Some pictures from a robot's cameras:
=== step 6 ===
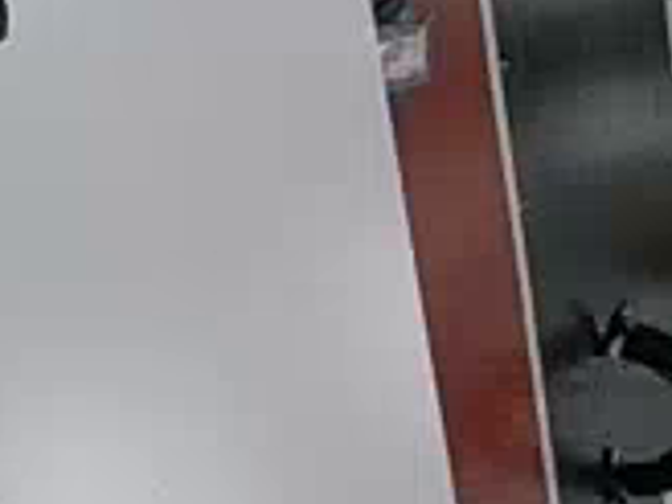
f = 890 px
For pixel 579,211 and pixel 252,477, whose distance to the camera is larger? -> pixel 579,211
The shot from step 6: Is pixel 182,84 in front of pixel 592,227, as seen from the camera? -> yep
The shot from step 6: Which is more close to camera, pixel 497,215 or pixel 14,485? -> pixel 14,485
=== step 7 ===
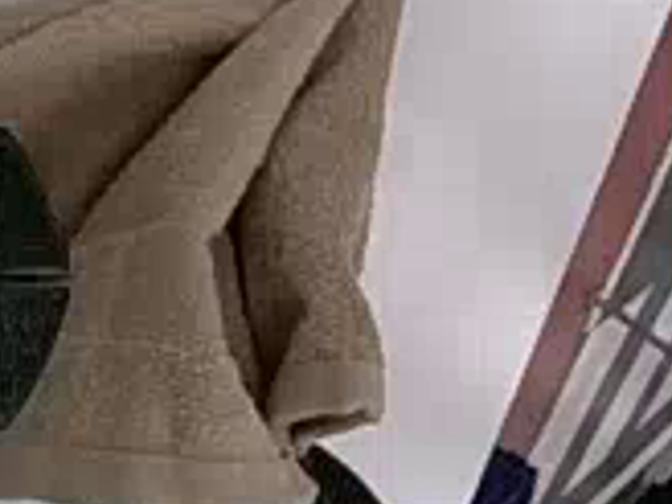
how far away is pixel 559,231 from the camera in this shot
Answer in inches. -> 26.1
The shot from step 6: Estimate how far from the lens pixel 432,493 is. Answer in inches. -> 24.2
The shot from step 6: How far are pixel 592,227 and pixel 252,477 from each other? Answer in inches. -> 160.1
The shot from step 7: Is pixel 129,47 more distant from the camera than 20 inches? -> nope
